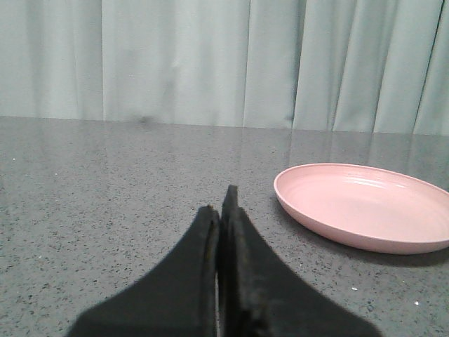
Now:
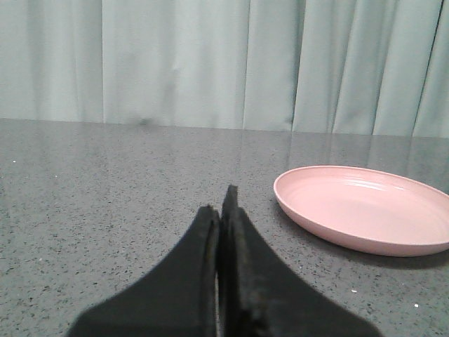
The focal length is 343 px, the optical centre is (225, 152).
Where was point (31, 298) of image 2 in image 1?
[30, 296]
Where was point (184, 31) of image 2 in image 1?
[184, 29]
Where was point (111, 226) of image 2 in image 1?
[111, 223]
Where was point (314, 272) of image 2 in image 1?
[314, 269]
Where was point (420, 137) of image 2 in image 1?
[421, 135]
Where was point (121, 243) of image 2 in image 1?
[121, 240]
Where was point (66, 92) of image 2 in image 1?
[65, 89]
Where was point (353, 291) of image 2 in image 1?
[354, 288]
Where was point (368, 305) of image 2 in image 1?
[369, 302]
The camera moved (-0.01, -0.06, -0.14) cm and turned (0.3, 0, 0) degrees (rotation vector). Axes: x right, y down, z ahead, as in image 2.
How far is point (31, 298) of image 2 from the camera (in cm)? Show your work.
Same point in image 1: (30, 296)
Lens distortion: small
Corrected for the turn = (30, 296) rotated by (-0.3, 0, 0) degrees = (30, 298)
Parallax in x = 30 - 31 = -1 px, too small to triangulate
Depth by eye: about 24.4 cm
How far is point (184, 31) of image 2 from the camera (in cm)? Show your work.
Same point in image 1: (184, 29)
Lens distortion: small
Corrected for the turn = (184, 29) rotated by (-0.3, 0, 0) degrees = (184, 31)
Parallax in x = 184 - 184 = 0 px, too small to triangulate
Depth by eye: about 73.6 cm
